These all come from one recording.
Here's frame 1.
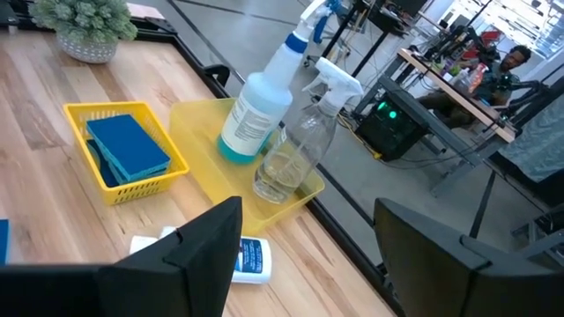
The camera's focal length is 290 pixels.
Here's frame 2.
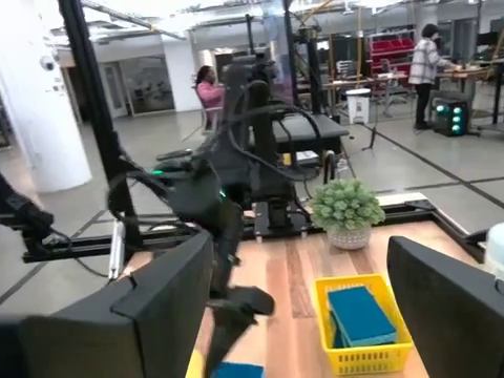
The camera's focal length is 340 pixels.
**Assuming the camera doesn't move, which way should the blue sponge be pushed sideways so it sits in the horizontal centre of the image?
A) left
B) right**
A) left

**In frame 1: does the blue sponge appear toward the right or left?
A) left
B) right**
A) left

